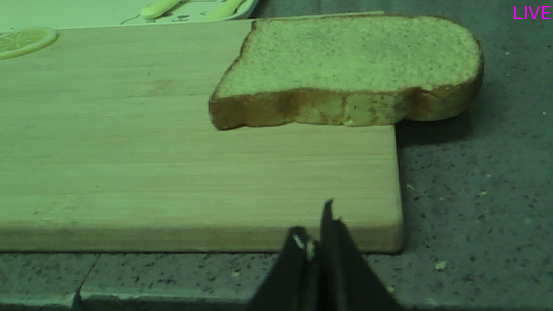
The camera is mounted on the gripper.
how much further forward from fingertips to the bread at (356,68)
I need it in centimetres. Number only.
15.6

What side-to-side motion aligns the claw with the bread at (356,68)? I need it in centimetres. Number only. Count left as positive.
-2.1

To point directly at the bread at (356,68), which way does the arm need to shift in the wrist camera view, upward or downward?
up

